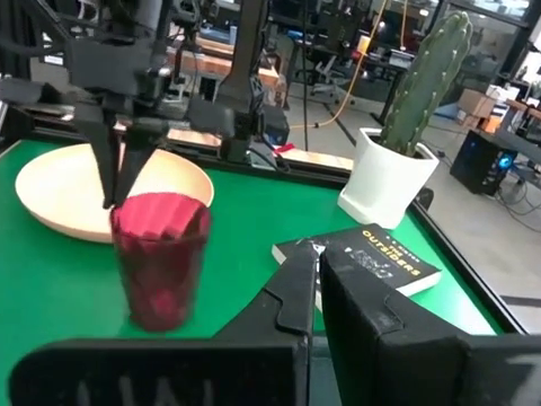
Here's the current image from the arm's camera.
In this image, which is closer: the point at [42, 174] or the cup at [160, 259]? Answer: The cup at [160, 259]
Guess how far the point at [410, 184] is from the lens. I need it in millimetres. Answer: 576 millimeters
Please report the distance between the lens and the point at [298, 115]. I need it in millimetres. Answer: 3574 millimeters
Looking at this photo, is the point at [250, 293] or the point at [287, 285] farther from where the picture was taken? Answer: The point at [250, 293]
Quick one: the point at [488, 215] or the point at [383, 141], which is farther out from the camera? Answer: The point at [488, 215]
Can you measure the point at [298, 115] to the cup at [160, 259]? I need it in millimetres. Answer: 3409 millimeters
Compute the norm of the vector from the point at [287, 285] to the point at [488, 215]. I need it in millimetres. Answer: 3215 millimeters
